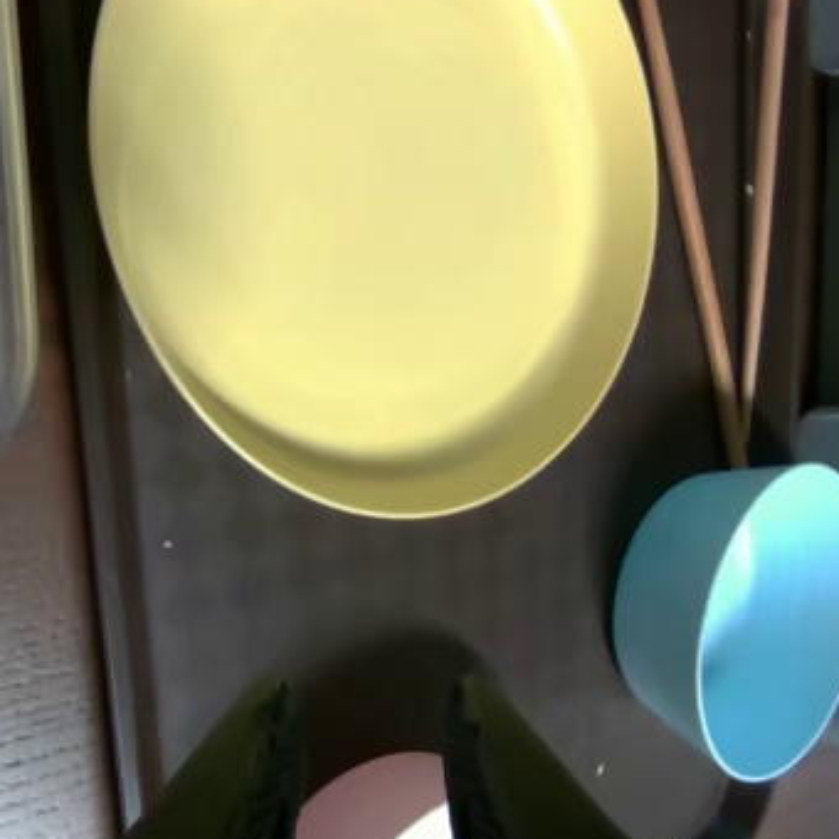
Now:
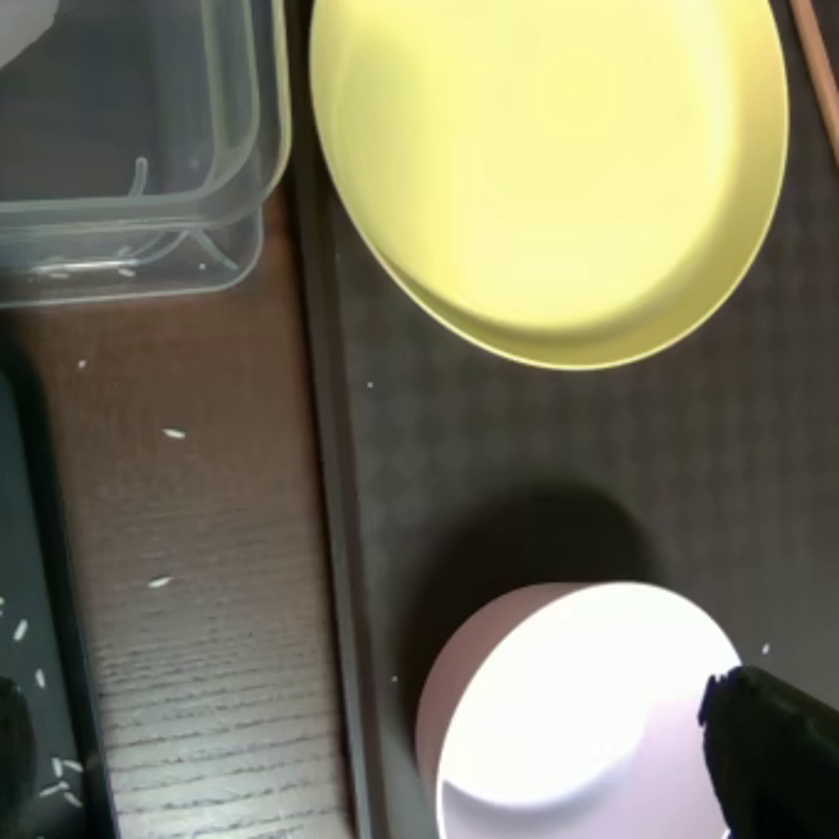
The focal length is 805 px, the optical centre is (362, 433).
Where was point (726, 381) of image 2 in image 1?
[575, 492]
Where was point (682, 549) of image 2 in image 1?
[528, 681]
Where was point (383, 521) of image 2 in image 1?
[189, 713]
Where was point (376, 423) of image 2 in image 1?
[179, 590]
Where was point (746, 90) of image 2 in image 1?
[609, 173]
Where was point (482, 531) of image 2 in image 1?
[311, 703]
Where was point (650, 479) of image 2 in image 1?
[497, 611]
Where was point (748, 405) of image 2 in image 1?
[595, 516]
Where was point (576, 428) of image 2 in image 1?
[420, 564]
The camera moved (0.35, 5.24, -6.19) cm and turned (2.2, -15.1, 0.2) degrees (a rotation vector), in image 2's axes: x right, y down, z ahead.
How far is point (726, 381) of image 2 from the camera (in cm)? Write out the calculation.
In image 1: (575, 492)
Lens distortion: small
With the camera's turn undone = (575, 492) rotated by (-2.2, 15.1, -0.2) degrees = (827, 531)
Shift in y = 531 - 381 = 150 px
Pixels from centre = 531 - 433 = 98 px
Depth = (focal length · move down - pixels from centre · move ahead) / shift = (805 · 5.24 - 98 · (-6.19)) / 150 = (4218.2 - (-606.62)) / 150 = 4824.82 / 150 = 32.2 cm
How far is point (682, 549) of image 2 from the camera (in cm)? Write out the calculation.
In image 1: (528, 681)
Lens distortion: small
With the camera's turn undone = (528, 681) rotated by (-2.2, 15.1, -0.2) degrees = (773, 741)
Shift in y = 741 - 549 = 192 px
Pixels from centre = 741 - 433 = 308 px
Depth = (focal length · move down - pixels from centre · move ahead) / shift = (805 · 5.24 - 308 · (-6.19)) / 192 = (4218.2 - (-1906.52)) / 192 = 6124.72 / 192 = 31.9 cm
